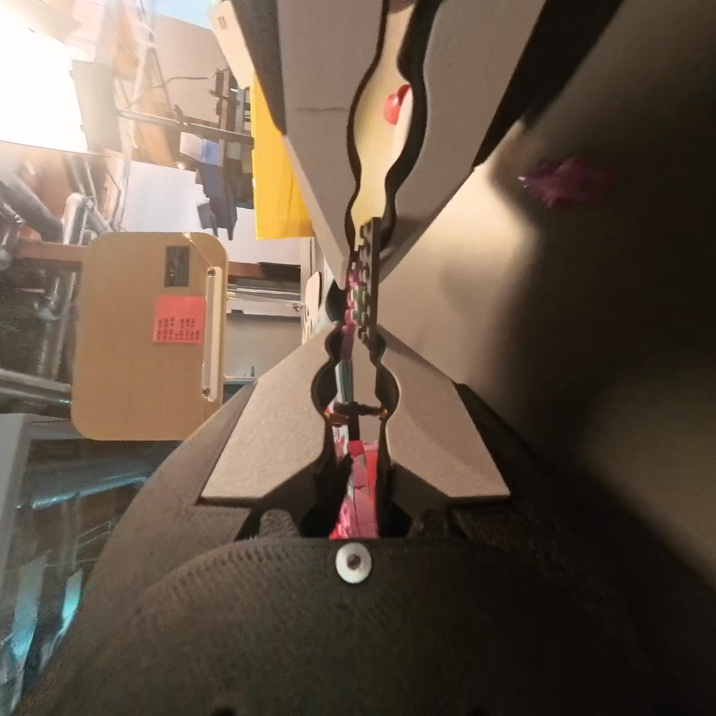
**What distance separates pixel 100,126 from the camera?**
Somewhere near 0.747 m.

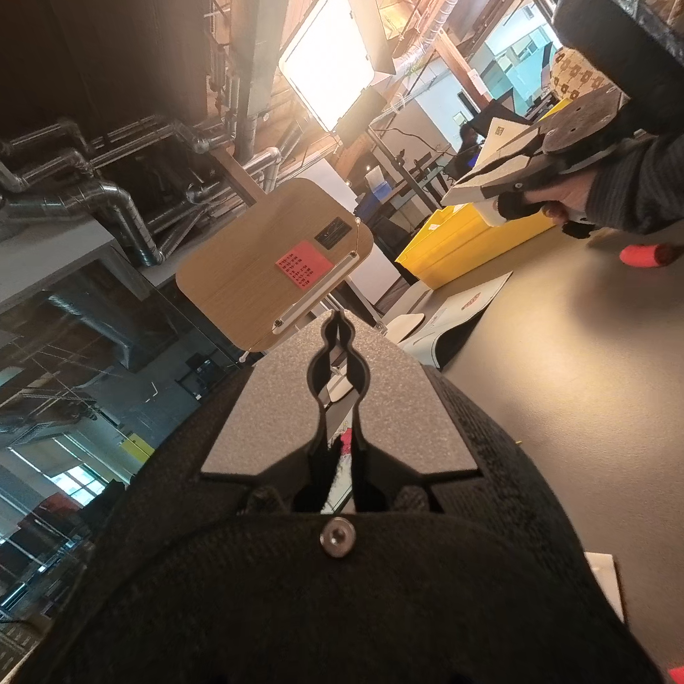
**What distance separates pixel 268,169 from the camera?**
Somewhere near 3.677 m.

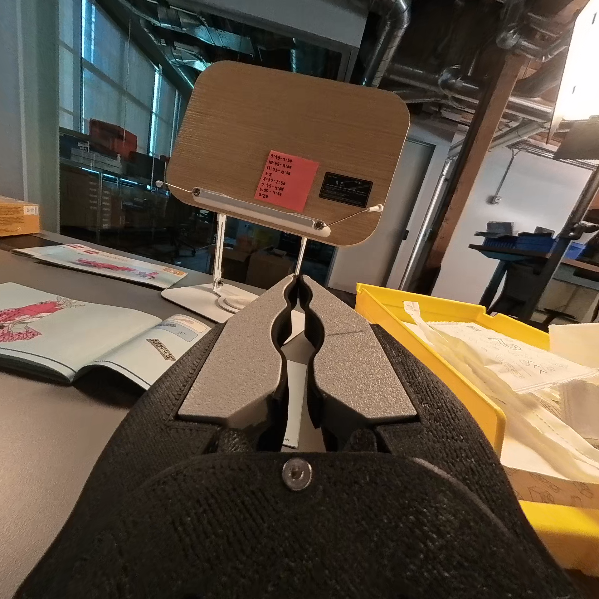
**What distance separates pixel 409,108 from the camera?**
Somewhere near 3.401 m.

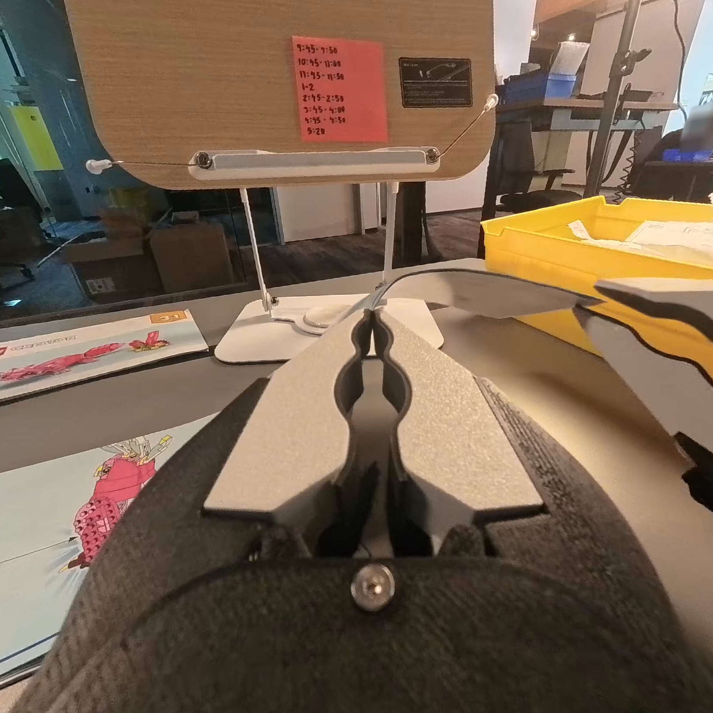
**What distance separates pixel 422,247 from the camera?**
Somewhere near 3.183 m.

